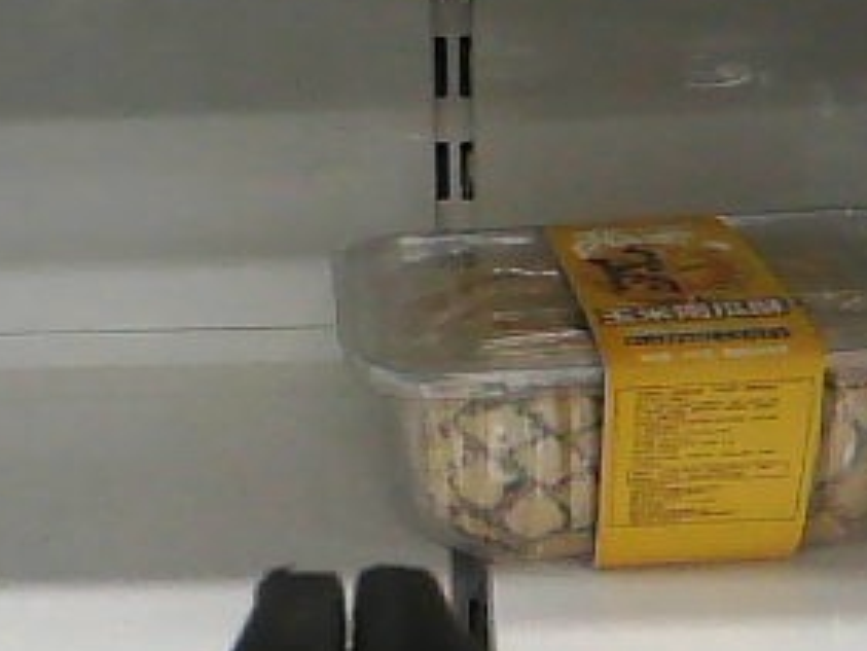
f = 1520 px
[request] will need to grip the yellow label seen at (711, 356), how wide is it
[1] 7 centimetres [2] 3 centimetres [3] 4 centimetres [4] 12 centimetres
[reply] [1]
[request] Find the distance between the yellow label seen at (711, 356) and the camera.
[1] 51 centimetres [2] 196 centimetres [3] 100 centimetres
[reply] [1]
